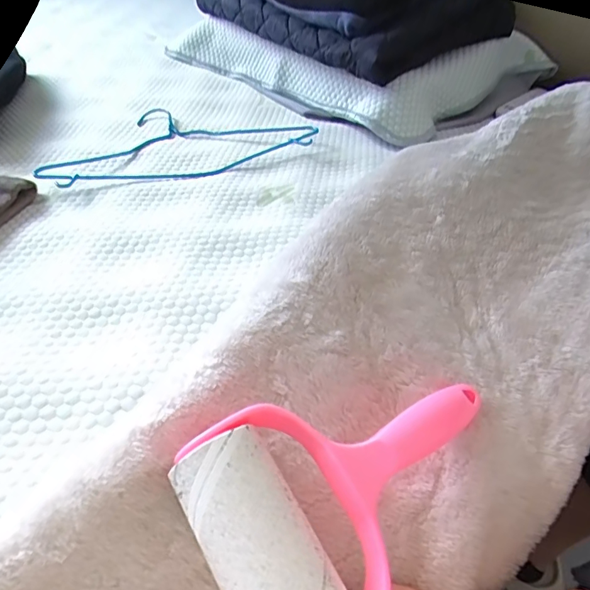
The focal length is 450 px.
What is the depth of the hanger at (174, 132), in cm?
68.6
